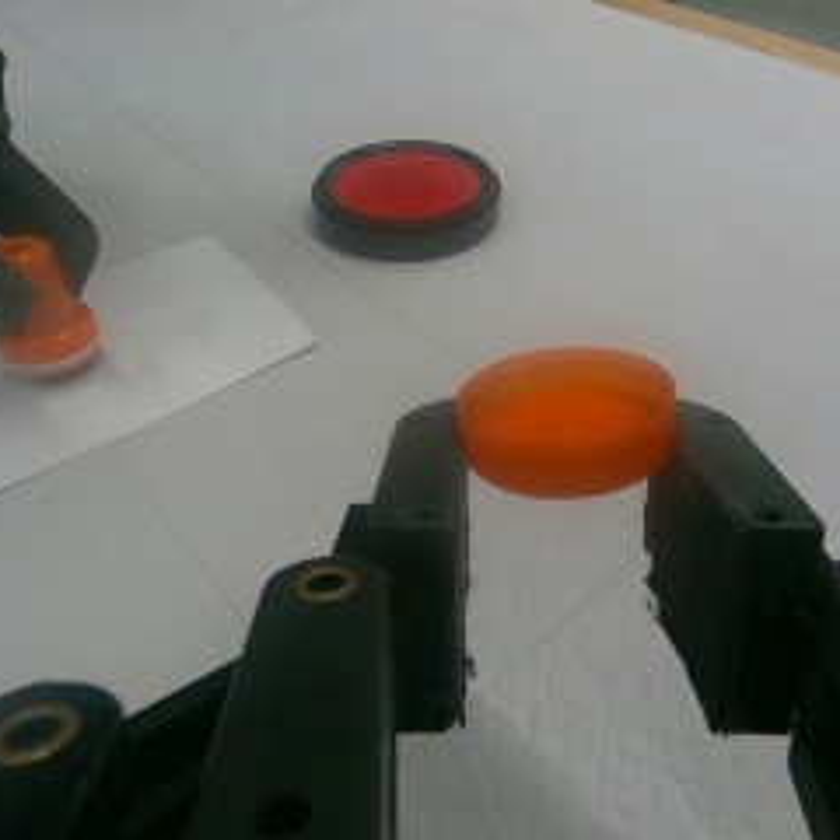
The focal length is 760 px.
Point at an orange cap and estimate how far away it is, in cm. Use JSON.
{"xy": [54, 348], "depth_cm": 20.5}
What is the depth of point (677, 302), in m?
0.25
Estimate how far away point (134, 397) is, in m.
0.21
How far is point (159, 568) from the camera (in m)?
0.17
